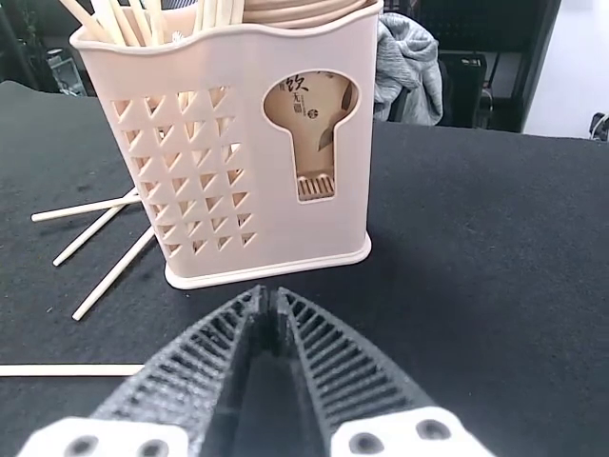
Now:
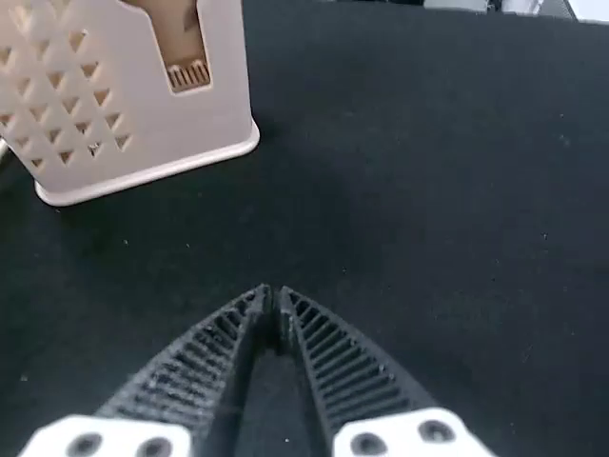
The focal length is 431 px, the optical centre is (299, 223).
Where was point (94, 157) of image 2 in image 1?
[220, 249]
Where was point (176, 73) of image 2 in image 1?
[302, 183]
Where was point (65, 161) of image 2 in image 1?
[195, 250]
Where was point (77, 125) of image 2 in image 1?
[213, 220]
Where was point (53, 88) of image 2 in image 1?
[202, 187]
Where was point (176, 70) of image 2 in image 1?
[302, 181]
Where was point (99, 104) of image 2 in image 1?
[235, 204]
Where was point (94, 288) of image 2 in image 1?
hidden
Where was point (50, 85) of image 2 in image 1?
[200, 184]
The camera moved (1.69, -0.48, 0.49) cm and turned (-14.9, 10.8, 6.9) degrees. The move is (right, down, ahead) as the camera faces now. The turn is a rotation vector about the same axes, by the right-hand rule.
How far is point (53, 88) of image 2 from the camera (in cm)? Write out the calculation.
Same point in image 1: (202, 187)
Lens distortion: small
Corrected for the turn = (202, 187) rotated by (14.9, -10.8, -6.9) degrees = (92, 81)
Disparity in x = 92 - 53 = 39 px
Pixels from centre = 92 - 299 = -207 px
Depth = (focal length * move right - pixels from centre * move ahead) / disparity = (431 * 1.69 - (-207) * 0.49) / 39 = (728.39 - (-101.43)) / 39 = 829.82 / 39 = 21.3 cm
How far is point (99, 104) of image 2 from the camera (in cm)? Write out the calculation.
Same point in image 1: (235, 204)
Lens distortion: small
Corrected for the turn = (235, 204) rotated by (14.9, -10.8, -6.9) degrees = (134, 98)
Disparity in x = 134 - 99 = 35 px
Pixels from centre = 134 - 299 = -165 px
Depth = (focal length * move right - pixels from centre * move ahead) / disparity = (431 * 1.69 - (-165) * 0.49) / 35 = (728.39 - (-80.85)) / 35 = 809.24 / 35 = 23.1 cm
